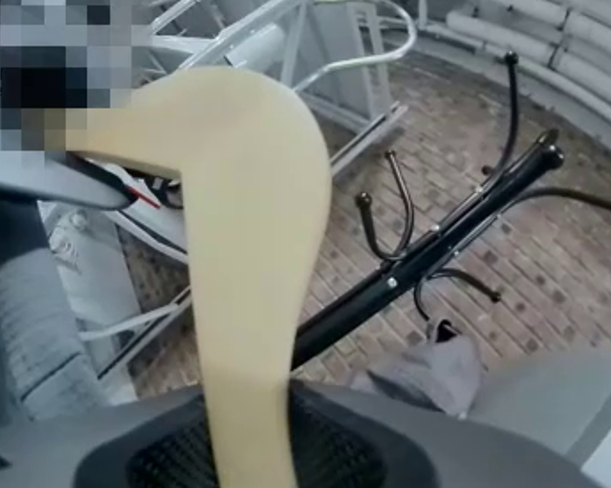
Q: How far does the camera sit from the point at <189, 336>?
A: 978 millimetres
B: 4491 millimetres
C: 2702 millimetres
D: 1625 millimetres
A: A
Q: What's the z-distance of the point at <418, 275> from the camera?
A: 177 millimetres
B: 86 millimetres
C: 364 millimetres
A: C
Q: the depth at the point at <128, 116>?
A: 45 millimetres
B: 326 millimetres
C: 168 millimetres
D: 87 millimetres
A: D
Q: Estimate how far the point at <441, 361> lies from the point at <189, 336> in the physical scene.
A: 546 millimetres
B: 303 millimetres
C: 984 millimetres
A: C
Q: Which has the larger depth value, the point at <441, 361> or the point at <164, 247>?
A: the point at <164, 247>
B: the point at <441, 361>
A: A
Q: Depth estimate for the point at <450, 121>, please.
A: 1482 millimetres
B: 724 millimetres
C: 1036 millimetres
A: C
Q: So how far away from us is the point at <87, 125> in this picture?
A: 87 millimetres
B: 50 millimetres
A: A
